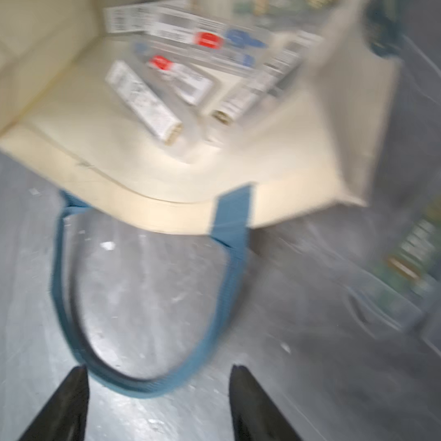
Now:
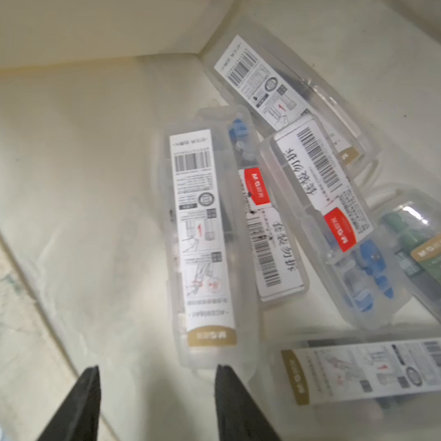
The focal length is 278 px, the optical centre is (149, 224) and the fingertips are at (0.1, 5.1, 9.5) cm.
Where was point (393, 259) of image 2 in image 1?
[253, 28]
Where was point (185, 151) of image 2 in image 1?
[115, 77]
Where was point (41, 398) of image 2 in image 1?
[122, 202]
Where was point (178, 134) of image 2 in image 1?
[108, 74]
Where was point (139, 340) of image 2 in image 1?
[151, 167]
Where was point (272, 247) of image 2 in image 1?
[186, 81]
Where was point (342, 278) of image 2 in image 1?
[227, 59]
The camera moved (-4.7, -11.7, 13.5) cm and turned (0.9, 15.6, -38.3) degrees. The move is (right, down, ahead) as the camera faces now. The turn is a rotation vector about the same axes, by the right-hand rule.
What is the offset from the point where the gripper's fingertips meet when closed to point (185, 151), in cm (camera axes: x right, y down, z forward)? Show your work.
Same point in image 1: (115, 77)
Lens distortion: small, but non-square pixels can throw off triangulation
Depth by eye ≈ 15.3 cm
Right of the camera ≈ 2.0 cm
Down from the camera ≈ -3.8 cm
Offset = (right, down, depth) - fingertips = (2.0, -3.8, 15.3) - (0.1, 5.1, 9.5) = (1.9, -8.9, 5.8) cm
Is that point where the fingertips would close? no
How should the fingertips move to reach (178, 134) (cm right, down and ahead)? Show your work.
Same point in image 1: (108, 74)
Lens distortion: small, but non-square pixels can throw off triangulation
Depth by eye ≈ 15.7 cm
Right of the camera ≈ 1.6 cm
Down from the camera ≈ -4.8 cm
Offset = (right, down, depth) - fingertips = (1.6, -4.8, 15.7) - (0.1, 5.1, 9.5) = (1.5, -9.9, 6.2) cm
Is that point where the fingertips would close? no
